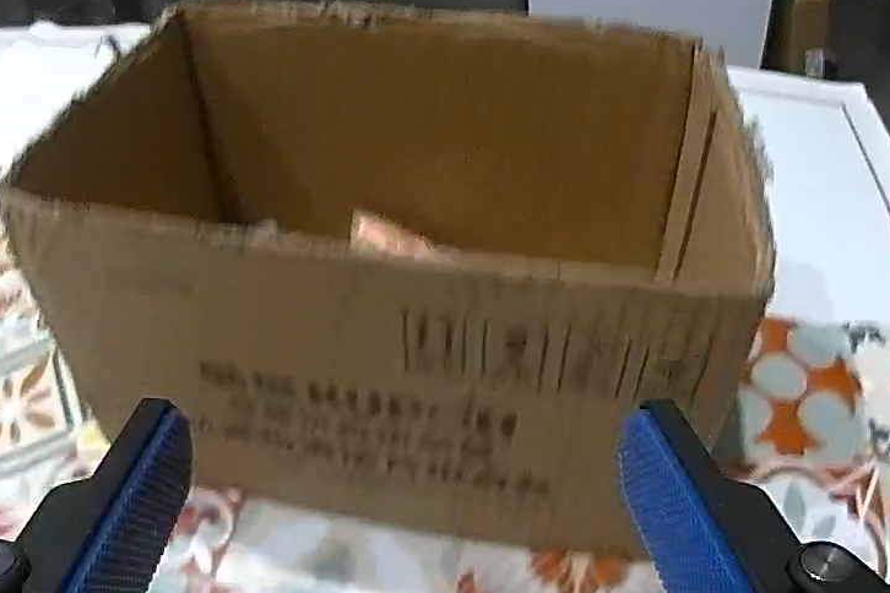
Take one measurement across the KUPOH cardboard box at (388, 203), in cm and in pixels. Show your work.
Real span: about 20.2 cm
Edges: (354, 515), (410, 12)
Span in pixels = sqrt((410 - 354)^2 + (515 - 12)^2) = 506 px
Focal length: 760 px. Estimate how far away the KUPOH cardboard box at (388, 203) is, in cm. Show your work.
Depth = focal length * real span / span in pixels = 760 * 20.2 / 506 = 30.3 cm
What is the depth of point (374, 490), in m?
0.26
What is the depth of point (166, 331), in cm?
22.9
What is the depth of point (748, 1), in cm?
127.9
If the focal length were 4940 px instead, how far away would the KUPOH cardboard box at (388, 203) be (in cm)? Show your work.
Depth = focal length * real span / span in pixels = 4940 * 20.2 / 506 = 197.2 cm
